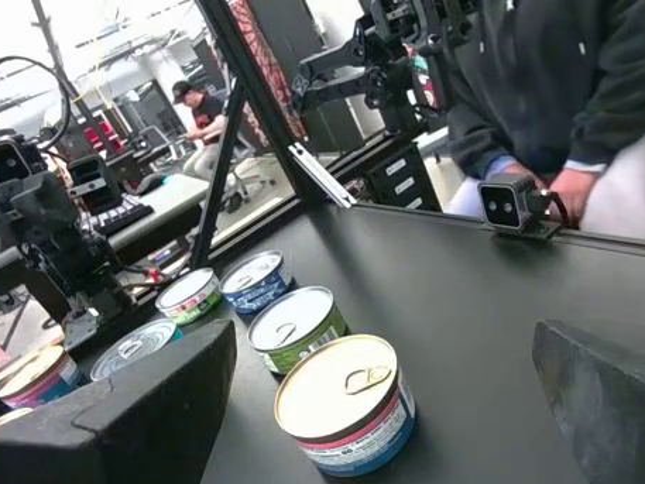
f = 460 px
Q: Seen from my wrist camera, is the gold-lidded can at x=345, y=402 above or below my line, and how far? (in inches)
A: down: 5
Q: Is the tool tip left of the gold-lidded can at x=345, y=402? Write 1 for yes and 0 for no.
A: 0
Q: Give the along-axis distance from the fingertip plane to the gold-lidded can at x=345, y=402. (in inches)
A: 5
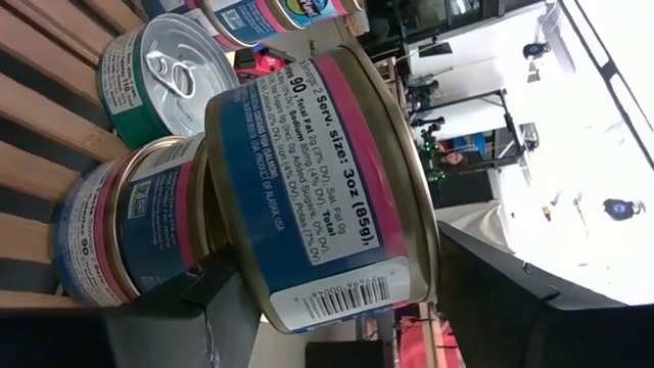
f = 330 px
Q: Seen from my wrist camera, is the blue-and-pink labelled tin at x=318, y=184 above or below my line, and how far? (in inches)
A: up: 1
Q: Is the tool tip left of the like tin at x=128, y=240? Write 1 for yes and 0 for no.
A: 0
Q: Give the along-axis distance from the fingertip plane to the silver lid at x=169, y=76. (in inches)
A: 3
